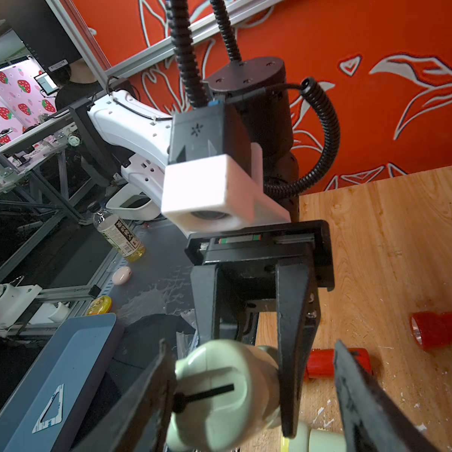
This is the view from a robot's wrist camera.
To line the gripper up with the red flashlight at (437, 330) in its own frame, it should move 0.245m right and 0.185m down.
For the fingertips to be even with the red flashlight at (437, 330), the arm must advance 0.180m.
